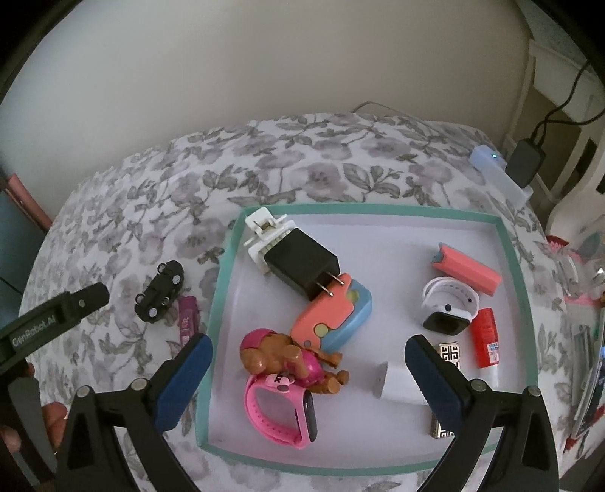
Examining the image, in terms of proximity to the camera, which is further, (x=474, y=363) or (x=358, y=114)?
(x=358, y=114)

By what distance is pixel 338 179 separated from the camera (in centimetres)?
28.0

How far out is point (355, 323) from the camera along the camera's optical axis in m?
0.176

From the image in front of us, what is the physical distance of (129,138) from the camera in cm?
43.8

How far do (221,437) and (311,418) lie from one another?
92mm

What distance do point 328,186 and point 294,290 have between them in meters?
0.141

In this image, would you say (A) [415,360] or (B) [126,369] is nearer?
(A) [415,360]

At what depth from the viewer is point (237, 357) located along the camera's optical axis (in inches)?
7.51

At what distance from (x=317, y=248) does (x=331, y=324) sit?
6.4cm

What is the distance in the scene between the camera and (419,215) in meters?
0.219

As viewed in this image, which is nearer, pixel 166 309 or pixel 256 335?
pixel 256 335

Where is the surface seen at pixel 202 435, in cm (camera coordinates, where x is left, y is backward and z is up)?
(8.4, -13.9, -13.7)

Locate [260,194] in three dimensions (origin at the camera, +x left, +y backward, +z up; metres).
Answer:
(0.059, -0.283, 0.091)

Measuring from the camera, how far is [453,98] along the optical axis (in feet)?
1.036

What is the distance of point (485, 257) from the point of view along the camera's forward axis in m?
0.203

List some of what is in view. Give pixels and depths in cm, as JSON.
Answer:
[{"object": "teal tray", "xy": [217, 288], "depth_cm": 19.4}]

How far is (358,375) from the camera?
6.77 inches

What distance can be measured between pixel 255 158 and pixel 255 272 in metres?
0.200
